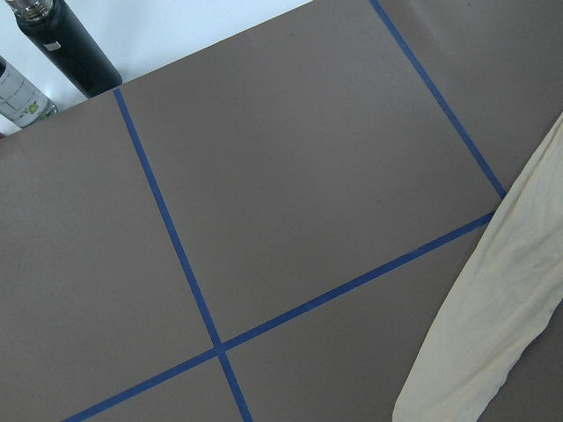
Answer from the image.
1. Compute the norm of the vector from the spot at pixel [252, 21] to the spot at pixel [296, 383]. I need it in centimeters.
56.8
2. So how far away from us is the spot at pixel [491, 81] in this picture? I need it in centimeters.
56.1
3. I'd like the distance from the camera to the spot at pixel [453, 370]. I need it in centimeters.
46.1
